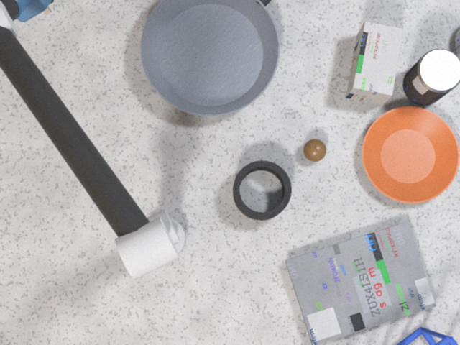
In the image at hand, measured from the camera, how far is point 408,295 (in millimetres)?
1243

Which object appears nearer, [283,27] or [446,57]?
[446,57]

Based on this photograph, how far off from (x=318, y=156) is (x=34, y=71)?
508mm

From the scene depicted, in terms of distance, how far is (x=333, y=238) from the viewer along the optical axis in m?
1.276

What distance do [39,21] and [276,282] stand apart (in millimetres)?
622

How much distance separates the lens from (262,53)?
4.297ft

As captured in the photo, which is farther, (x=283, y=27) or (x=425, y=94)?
(x=283, y=27)

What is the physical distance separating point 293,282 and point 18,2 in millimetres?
624

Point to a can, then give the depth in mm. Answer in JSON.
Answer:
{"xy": [432, 77], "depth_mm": 1198}

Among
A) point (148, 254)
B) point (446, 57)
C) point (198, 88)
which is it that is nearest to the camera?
point (148, 254)

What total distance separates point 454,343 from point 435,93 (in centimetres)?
39.8

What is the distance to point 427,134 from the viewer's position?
4.240ft

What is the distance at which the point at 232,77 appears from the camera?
1.304 m

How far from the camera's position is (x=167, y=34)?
131.3 centimetres

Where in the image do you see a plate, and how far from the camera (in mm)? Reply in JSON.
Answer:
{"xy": [410, 154], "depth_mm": 1290}

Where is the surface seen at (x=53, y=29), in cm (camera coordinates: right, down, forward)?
(-31.4, -25.5, 131.7)

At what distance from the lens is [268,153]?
1.293 metres

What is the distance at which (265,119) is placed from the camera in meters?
1.300

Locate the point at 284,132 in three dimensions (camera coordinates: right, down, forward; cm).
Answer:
(9.5, -7.0, 129.7)
